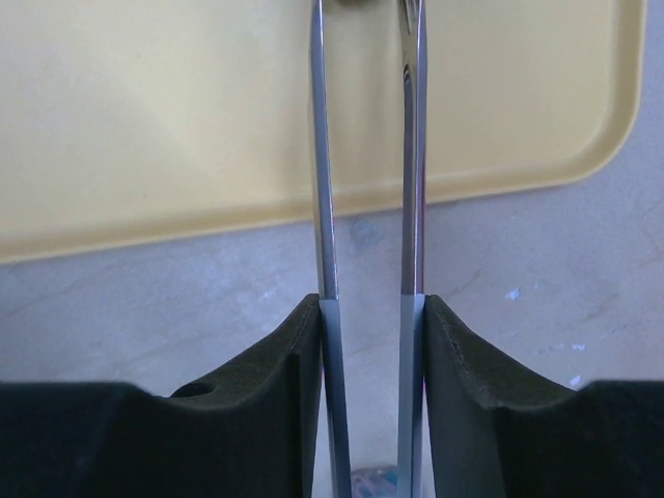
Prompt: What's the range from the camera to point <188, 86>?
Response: 18.7 cm.

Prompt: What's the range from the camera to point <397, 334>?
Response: 22.8 cm.

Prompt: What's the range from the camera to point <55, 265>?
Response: 21.0 cm.

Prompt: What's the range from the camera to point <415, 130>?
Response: 15.1 cm.

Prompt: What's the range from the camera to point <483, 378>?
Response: 7.6 cm.

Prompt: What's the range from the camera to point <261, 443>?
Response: 6.7 cm.

